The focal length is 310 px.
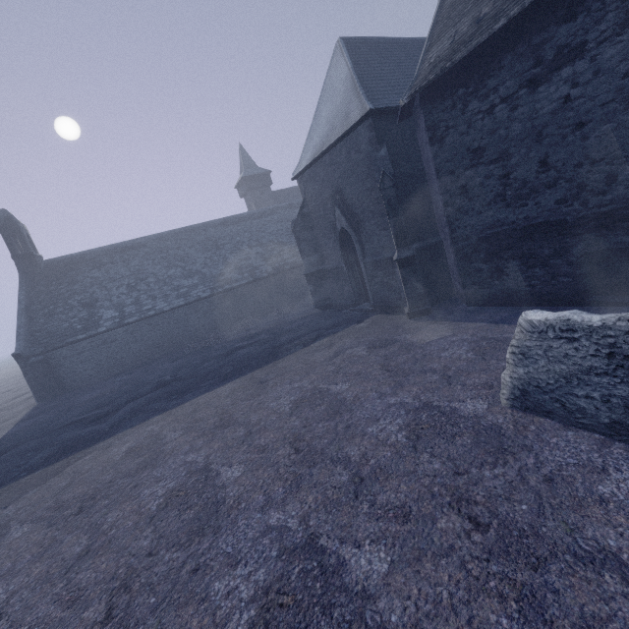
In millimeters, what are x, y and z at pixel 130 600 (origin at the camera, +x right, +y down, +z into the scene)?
(-2394, 3722, 4086)

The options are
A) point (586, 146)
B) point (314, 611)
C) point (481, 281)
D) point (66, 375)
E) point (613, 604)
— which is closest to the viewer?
point (613, 604)

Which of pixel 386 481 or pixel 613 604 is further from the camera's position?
pixel 386 481

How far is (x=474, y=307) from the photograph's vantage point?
11.0m

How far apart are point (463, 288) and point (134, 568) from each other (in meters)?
11.3

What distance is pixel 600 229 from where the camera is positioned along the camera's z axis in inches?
291

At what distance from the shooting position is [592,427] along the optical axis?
4.33 metres

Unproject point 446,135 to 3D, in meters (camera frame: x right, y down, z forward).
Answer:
(4.07, -5.52, 9.68)

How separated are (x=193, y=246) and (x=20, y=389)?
66.5ft

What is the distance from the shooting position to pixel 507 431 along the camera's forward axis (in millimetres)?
4863

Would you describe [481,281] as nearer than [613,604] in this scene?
No

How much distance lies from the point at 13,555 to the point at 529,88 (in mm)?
14569

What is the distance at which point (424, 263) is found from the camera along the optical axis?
40.9 feet

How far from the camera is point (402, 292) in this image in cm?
1282

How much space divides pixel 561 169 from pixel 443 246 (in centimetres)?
544

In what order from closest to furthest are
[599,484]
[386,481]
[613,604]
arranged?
[613,604] → [599,484] → [386,481]

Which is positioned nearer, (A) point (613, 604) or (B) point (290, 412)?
(A) point (613, 604)

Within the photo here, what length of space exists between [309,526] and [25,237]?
29331 mm

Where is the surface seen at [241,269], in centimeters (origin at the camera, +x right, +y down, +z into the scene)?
(-583, -356, 2506)

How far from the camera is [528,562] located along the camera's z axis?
3.11 m

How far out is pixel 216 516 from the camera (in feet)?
16.7

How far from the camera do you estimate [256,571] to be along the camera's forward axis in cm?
393

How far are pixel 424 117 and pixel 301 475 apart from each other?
10.9 metres
